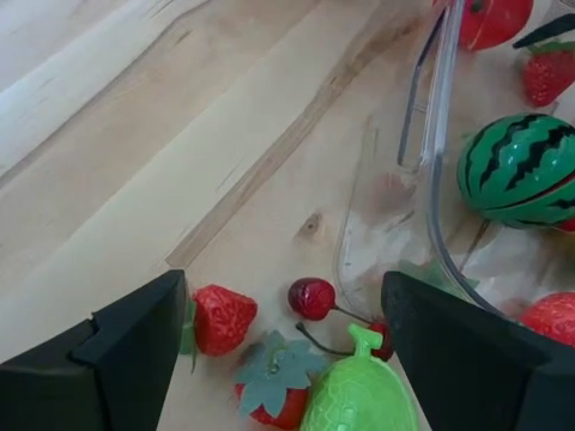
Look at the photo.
> Moving the center of a region of interest from the lime green fruit @ (361, 389) over to the striped watermelon, is the horizontal move to the right or left?
Right
> Does moving the striped watermelon to the image centre require decreasing its x-coordinate?
Yes
> If the camera swivels sideways, in which direction, left or right, is the strawberry @ (552, 72) lost before it is ever centred?
Left
> If the image were rotated 180 degrees, which side of the lime green fruit @ (361, 389) would the strawberry @ (552, 72) be on, left or right?
Left
